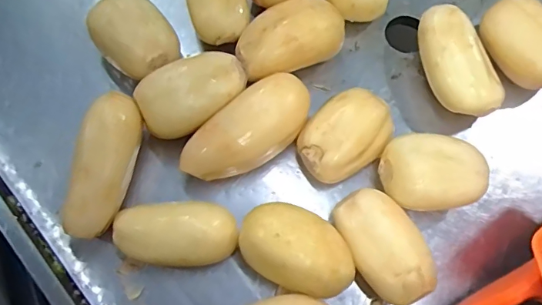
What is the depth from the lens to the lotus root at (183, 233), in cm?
50.9
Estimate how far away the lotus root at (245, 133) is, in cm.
51.9
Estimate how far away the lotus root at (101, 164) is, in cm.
49.9
